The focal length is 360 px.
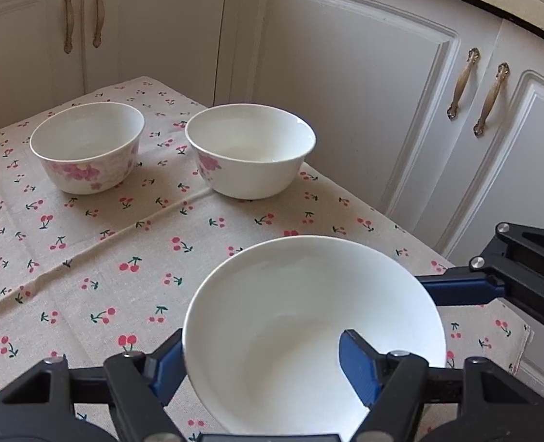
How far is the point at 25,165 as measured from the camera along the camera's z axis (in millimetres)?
319

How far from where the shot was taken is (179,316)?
0.222 meters

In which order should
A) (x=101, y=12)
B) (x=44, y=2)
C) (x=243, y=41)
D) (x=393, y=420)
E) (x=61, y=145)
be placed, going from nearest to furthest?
1. (x=393, y=420)
2. (x=61, y=145)
3. (x=44, y=2)
4. (x=101, y=12)
5. (x=243, y=41)

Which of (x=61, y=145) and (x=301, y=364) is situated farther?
(x=61, y=145)

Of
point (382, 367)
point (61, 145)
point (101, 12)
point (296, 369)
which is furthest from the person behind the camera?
point (101, 12)

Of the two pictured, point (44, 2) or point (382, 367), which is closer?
point (382, 367)

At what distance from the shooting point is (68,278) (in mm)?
228

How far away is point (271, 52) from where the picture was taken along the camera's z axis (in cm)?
79.3

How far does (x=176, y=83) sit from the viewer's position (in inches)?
33.38

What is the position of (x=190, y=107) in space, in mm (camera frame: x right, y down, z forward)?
(-105, -150, 446)

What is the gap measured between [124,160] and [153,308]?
0.131m

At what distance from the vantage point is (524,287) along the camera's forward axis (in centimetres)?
12.8

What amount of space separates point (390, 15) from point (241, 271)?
2.024 feet

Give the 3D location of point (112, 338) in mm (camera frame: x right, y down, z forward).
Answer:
(-100, 72, 202)

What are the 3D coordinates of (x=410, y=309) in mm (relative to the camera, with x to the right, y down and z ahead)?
(67, 42, 161)

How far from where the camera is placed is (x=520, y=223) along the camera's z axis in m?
0.547

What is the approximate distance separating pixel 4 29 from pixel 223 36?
55.8 centimetres

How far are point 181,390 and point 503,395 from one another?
169 millimetres

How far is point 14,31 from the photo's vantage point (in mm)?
465

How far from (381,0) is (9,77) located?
70.8 cm

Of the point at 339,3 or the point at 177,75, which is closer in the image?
the point at 339,3

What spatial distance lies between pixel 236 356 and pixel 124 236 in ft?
0.518

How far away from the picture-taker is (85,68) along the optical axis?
633 millimetres
